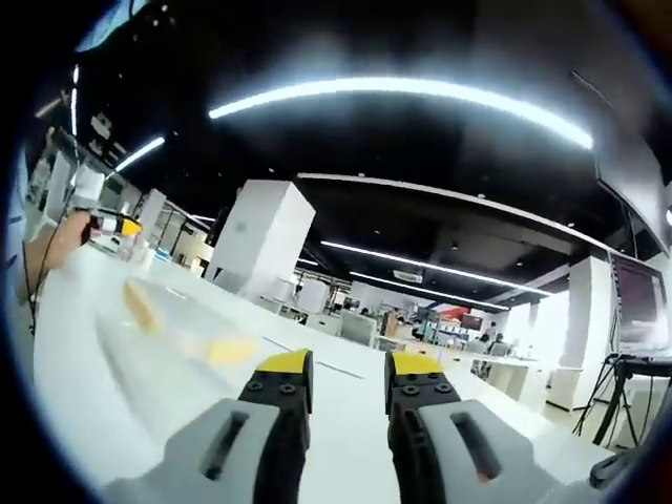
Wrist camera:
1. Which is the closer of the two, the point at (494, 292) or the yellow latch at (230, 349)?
Looks like the yellow latch at (230, 349).
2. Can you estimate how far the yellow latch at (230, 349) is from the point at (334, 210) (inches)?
Estimated: 155.7 inches.
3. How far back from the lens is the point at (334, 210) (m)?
It's 4.176 meters away.
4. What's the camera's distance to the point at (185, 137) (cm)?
Depth: 285.9 centimeters.
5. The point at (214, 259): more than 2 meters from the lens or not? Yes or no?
Yes
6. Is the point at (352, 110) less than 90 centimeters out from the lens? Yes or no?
No
